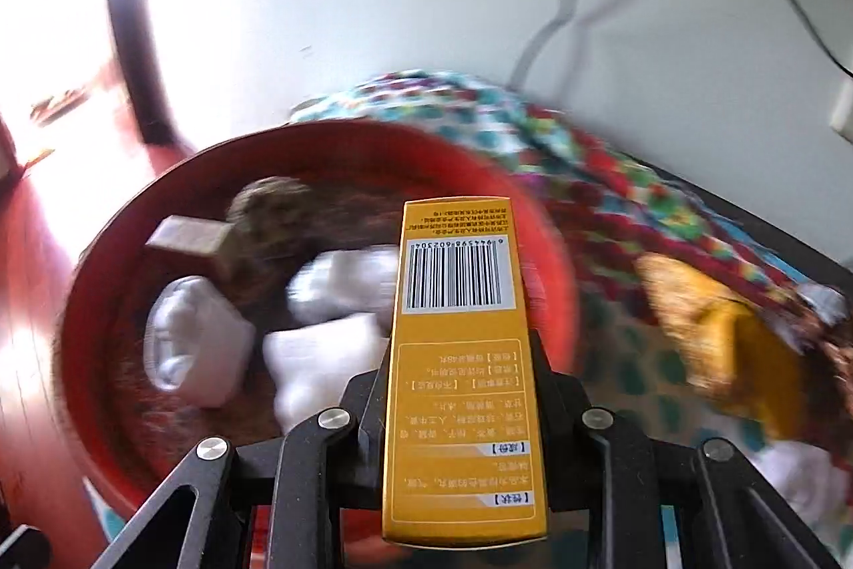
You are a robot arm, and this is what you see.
> Do you know how wide the orange box at (464,462) is?
A) 3cm
B) 12cm
C) 1cm
D) 6cm
A)
